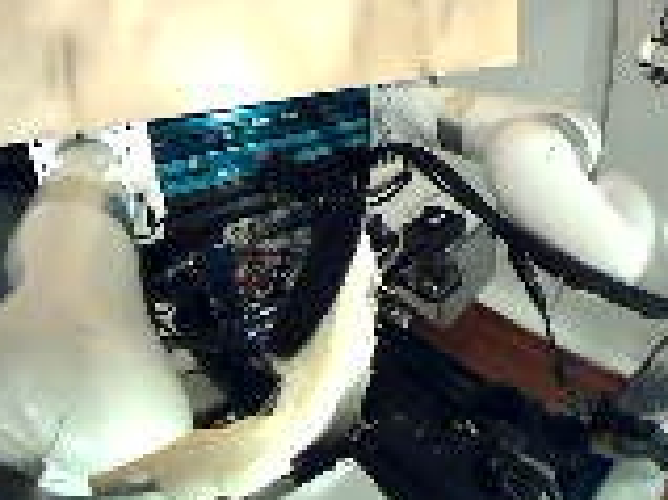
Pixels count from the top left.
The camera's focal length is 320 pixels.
depth reading for point (186, 182) (centimeters) = 38.5
point (161, 186) distance to camera (centimeters) = 36.7
distance camera to point (581, 77) (centimeters) = 76.7
point (426, 115) camera depth (centimeters) = 40.4
point (329, 119) camera depth (centimeters) = 44.2
nearest to cam (point (279, 23)|point (623, 144)) = point (279, 23)
